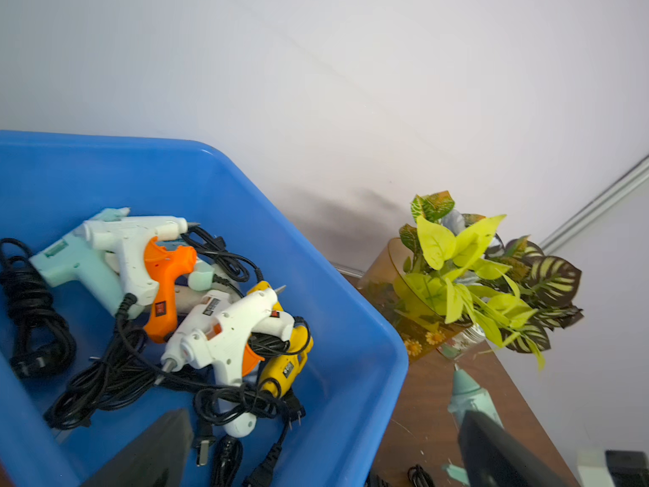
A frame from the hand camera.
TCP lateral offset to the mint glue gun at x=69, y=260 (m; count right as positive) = -0.249
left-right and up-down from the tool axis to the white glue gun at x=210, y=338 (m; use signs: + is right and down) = (-0.097, 0.089)
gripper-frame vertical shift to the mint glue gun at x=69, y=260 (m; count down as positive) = 0.044
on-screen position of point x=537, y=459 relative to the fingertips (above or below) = below
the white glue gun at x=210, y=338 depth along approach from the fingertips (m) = 0.133
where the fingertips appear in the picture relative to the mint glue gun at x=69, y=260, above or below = below
